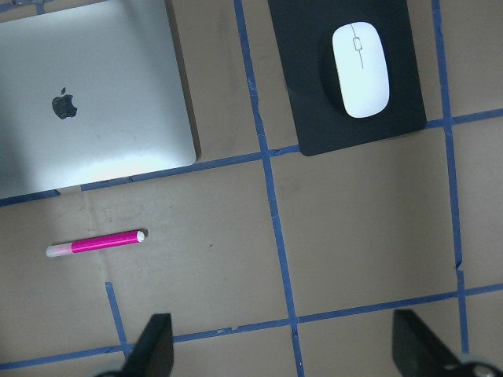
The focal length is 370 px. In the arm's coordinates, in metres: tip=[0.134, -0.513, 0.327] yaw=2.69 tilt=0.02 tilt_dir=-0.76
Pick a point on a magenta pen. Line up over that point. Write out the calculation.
Magenta pen: pixel (135, 236)
Spot straight below the gripper: (266, 204)
Error right in the picture ≈ -0.175 m
Error up in the picture ≈ -0.037 m
Picture right, in the arm's axes = (cos(yaw), sin(yaw)) = (cos(2.69), sin(2.69)) = (-0.900, 0.436)
Picture up, in the arm's axes = (-sin(yaw), cos(yaw)) = (-0.436, -0.900)
Move = error right × picture right + error up × picture up = -0.175 × (-0.900, 0.436) + (-0.037) × (-0.436, -0.900) = (0.174, -0.043) m
Goal = tip + move = (0.134, -0.513) + (0.174, -0.043) = (0.308, -0.556) m
Length of the move = √(0.174² + (-0.043)²) = 0.179 m
Already lined up (within 0.02 m)? 0.179 ≥ 0.02, so no
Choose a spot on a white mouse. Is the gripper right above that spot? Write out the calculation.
White mouse: pixel (358, 54)
Spot straight below the gripper: (266, 204)
Error right in the picture ≈ 0.114 m
Error up in the picture ≈ 0.185 m
Picture right, in the arm's axes = (cos(yaw), sin(yaw)) = (cos(2.69), sin(2.69)) = (-0.900, 0.436)
Picture up, in the arm's axes = (-sin(yaw), cos(yaw)) = (-0.436, -0.900)
Move = error right × picture right + error up × picture up = 0.114 × (-0.900, 0.436) + 0.185 × (-0.436, -0.900) = (-0.183, -0.117) m
Goal = tip + move = (0.134, -0.513) + (-0.183, -0.117) = (-0.049, -0.630) m
Length of the move = √((-0.183)² + (-0.117)²) = 0.217 m
Lined up (within 0.02 m)? 0.217 ≥ 0.02, so no
